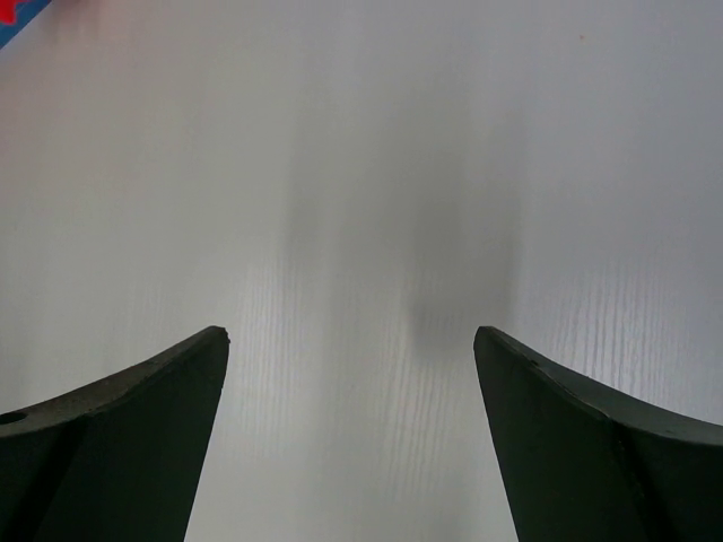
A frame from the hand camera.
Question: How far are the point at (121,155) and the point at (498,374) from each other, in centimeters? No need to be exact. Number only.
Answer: 36

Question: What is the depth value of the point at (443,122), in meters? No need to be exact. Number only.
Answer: 0.28

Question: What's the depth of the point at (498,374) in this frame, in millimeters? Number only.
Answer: 125

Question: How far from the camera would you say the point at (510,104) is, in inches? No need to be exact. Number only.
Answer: 10

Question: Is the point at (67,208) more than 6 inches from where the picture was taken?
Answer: Yes.

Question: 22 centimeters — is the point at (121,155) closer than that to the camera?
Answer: No.

